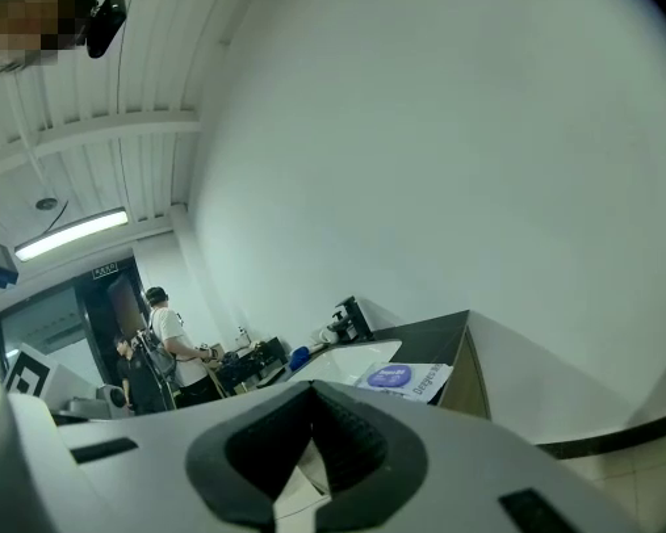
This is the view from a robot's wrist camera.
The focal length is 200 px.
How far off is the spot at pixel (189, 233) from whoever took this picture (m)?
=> 2.171m
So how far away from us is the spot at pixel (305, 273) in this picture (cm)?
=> 99.5cm
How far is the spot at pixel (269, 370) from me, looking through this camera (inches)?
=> 48.3in
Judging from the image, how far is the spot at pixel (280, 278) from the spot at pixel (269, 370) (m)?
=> 0.673m
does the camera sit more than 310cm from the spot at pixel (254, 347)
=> no
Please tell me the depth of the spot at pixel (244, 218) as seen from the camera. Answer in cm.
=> 124.1cm
